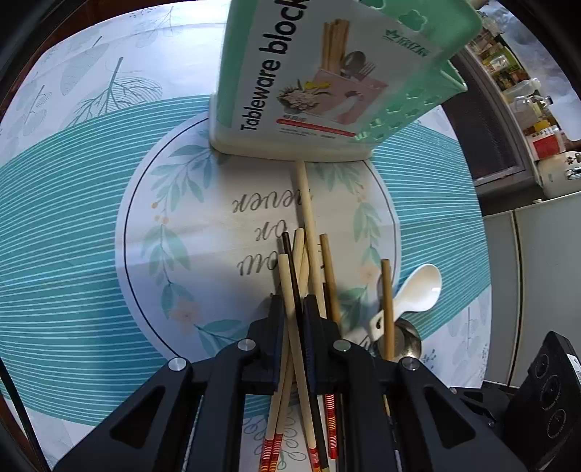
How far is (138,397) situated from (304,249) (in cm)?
11.9

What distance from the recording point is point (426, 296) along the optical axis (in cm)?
16.7

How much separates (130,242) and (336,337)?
0.122m

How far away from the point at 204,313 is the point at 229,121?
0.355 ft

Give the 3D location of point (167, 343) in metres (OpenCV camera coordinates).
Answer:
(-0.071, 0.057, 0.108)

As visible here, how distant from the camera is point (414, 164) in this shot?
195 millimetres

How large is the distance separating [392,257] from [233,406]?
0.514ft

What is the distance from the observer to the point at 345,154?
0.494ft

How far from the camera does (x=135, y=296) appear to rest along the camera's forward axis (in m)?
0.105

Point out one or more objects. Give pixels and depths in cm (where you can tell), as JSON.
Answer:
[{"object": "teal-striped leaf-print cloth", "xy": [65, 236]}, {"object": "pale chopstick", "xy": [289, 291], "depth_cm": 12.5}, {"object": "mint-green tableware holder", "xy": [327, 73], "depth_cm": 6.9}]

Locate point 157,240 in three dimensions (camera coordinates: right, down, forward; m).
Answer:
(-0.076, -0.003, 0.113)

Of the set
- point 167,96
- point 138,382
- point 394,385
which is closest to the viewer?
point 394,385

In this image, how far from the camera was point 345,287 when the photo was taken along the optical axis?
149 mm

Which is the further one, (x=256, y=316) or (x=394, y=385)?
(x=256, y=316)

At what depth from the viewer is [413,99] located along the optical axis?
87 millimetres

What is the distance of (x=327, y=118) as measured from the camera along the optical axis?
102 mm

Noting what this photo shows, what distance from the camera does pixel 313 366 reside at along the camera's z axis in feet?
0.246

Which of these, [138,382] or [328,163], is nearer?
[138,382]
